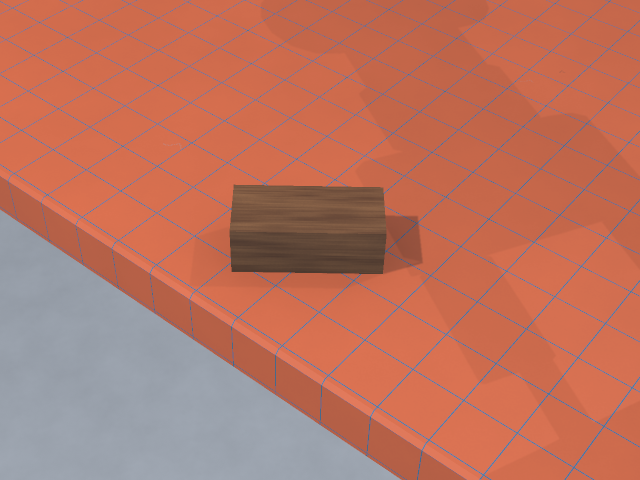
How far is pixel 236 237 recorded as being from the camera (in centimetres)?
42.3

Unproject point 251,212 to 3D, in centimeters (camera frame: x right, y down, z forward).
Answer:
(-2.9, -1.2, 42.9)

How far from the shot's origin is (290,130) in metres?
0.510

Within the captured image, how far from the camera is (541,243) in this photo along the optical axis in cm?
45.4

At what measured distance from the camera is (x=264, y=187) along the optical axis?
0.441m

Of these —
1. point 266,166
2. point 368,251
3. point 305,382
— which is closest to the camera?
point 305,382

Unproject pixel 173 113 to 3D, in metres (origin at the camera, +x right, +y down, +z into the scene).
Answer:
(-0.075, -0.065, 0.518)

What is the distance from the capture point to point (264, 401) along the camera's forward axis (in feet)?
4.304

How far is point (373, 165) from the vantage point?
491mm

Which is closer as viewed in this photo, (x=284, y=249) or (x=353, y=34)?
(x=284, y=249)

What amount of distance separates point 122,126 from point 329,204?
0.134m

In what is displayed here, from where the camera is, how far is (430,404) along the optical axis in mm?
388

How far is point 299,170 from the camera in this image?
1.599ft

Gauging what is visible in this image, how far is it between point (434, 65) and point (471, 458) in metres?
0.255

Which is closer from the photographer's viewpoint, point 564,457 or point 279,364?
point 564,457

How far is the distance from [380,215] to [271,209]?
4.6 centimetres
